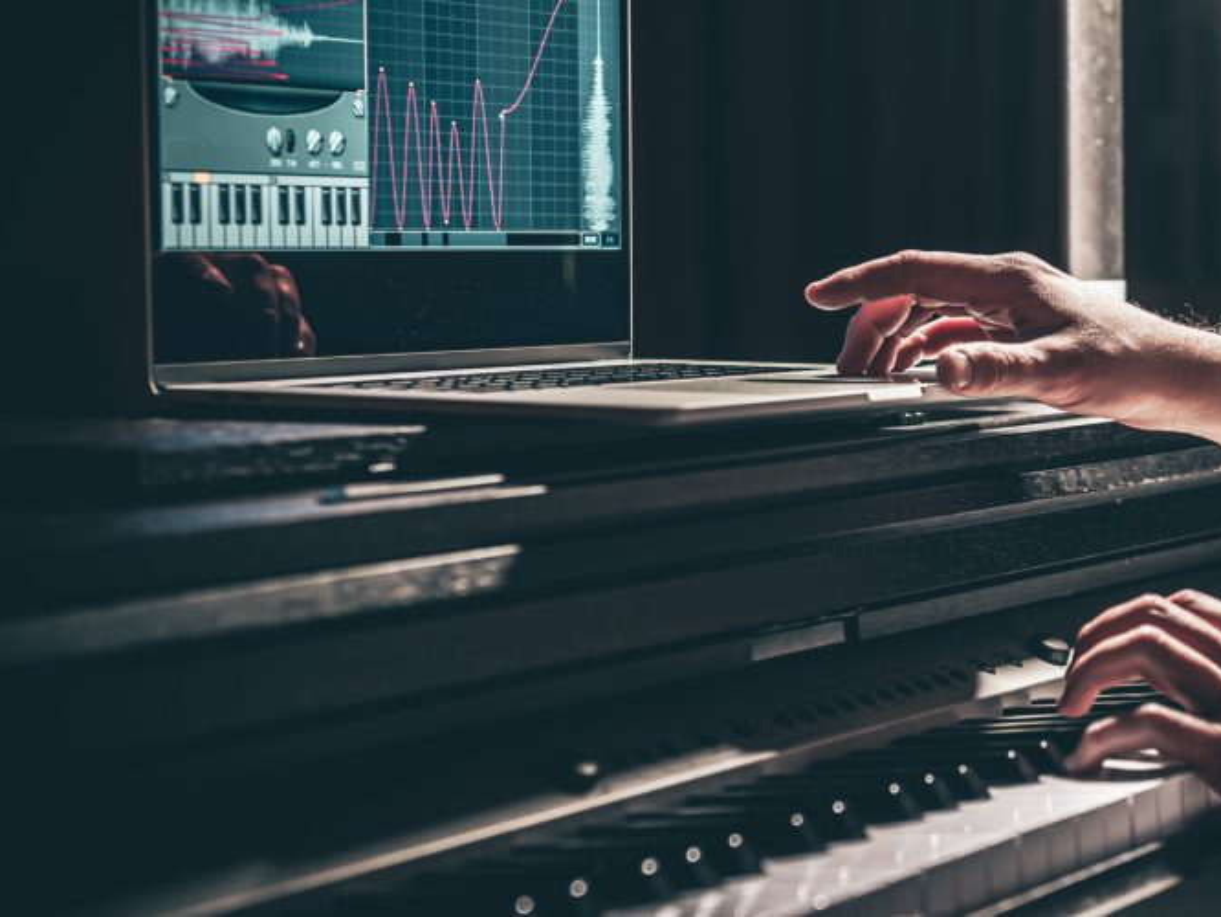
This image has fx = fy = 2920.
The laptop keyboard @ (563, 376) has a depth from the camera of 4.1 feet.
